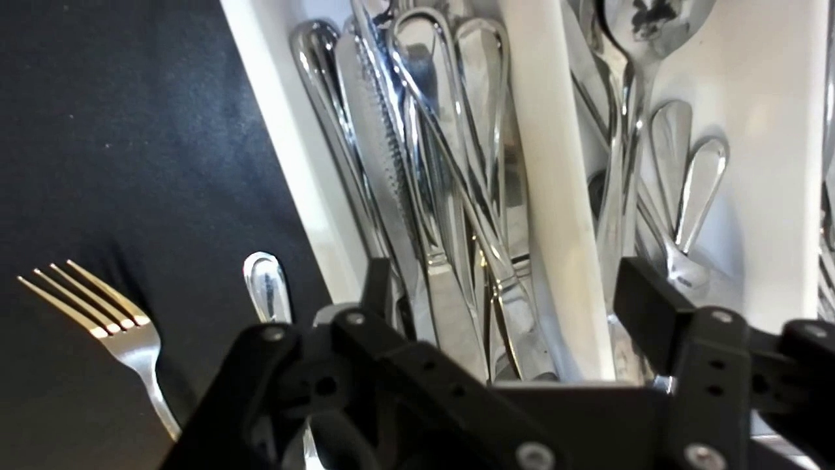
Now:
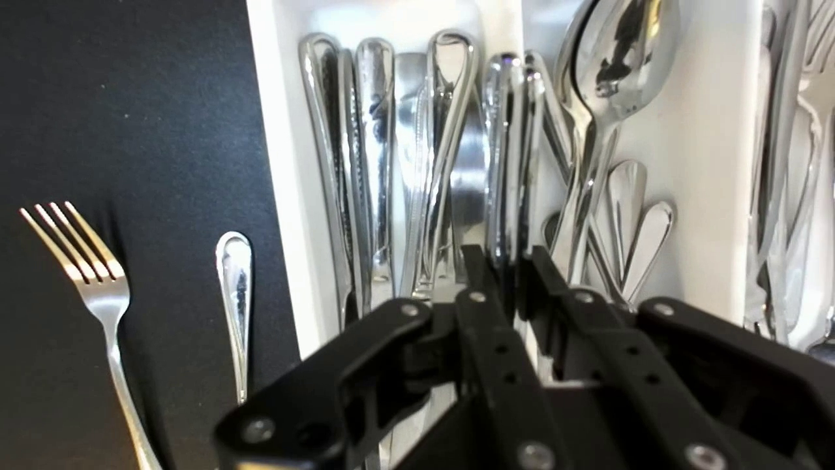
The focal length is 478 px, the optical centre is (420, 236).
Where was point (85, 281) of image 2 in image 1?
[107, 333]
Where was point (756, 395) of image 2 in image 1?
on the gripper
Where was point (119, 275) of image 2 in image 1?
[143, 322]
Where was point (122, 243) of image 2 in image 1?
[137, 285]
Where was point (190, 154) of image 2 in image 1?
[191, 176]
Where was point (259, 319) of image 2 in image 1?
hidden
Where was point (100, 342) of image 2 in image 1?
[140, 390]
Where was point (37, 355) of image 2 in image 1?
[75, 414]
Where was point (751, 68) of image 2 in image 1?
out of view
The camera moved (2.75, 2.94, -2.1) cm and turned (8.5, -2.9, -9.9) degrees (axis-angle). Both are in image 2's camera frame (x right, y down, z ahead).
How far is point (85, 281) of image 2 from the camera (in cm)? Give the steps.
Same point in image 1: (107, 333)
Lens distortion: small
With the camera's turn undone = (107, 333) rotated by (-8.5, 2.9, 9.9) degrees = (113, 350)
Disparity in y = 350 - 281 = 69 px
Pixels from centre = 350 - 236 = 114 px
Depth = (focal length * move down - pixels from centre * move ahead) / disparity = (478 * 2.94 - 114 * (-2.1)) / 69 = (1405.32 - (-239.4)) / 69 = 1644.72 / 69 = 23.8 cm
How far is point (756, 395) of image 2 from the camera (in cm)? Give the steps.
Same point in image 1: it moves with the camera, so can't triangulate
Depth ~ 10.0 cm
